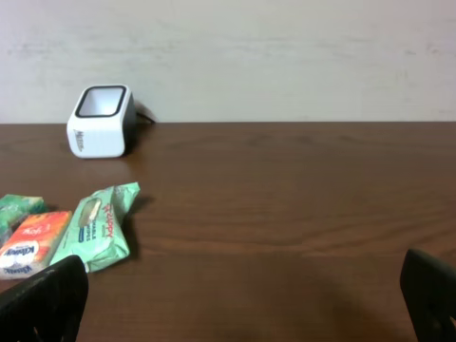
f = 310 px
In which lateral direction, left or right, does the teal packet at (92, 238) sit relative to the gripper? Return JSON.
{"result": "left"}
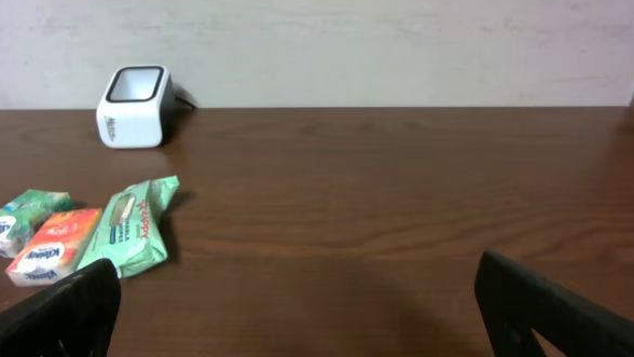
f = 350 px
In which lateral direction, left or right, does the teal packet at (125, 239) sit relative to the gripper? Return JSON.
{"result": "left"}
